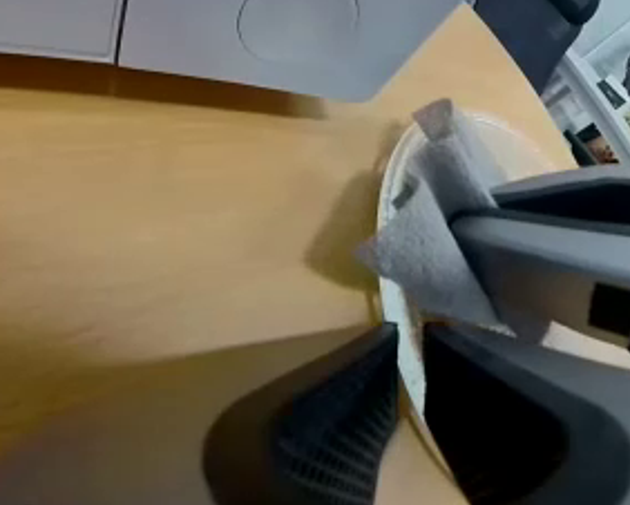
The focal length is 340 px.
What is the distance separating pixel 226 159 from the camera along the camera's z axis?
0.387 ft

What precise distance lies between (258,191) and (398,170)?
0.065m

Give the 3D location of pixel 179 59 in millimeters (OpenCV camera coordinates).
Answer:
(-43, -54, 90)

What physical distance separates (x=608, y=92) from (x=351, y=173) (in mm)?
1629

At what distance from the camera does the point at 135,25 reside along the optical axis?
7.5cm

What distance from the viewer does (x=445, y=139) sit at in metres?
0.117

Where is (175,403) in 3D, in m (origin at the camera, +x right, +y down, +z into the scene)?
(-0.036, 0.039, 0.088)

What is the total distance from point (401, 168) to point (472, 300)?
0.219 feet

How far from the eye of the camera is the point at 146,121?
0.353 feet

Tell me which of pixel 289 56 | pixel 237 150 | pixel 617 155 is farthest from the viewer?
pixel 617 155

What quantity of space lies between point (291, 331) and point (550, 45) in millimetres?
1247

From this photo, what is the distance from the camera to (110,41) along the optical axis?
78 mm

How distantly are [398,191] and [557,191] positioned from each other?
0.070m

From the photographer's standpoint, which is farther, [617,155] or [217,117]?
[617,155]

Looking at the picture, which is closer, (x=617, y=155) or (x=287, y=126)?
(x=287, y=126)

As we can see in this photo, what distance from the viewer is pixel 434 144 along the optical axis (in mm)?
120

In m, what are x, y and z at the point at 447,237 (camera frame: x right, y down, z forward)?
(0.046, -0.004, 0.113)

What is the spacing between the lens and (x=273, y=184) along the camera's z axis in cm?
12.4

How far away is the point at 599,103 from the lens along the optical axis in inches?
32.43

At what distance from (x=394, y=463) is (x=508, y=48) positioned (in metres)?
1.114

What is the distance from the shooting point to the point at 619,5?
2.926 ft

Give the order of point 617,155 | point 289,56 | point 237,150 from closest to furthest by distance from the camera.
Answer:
1. point 289,56
2. point 237,150
3. point 617,155

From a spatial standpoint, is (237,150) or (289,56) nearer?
(289,56)
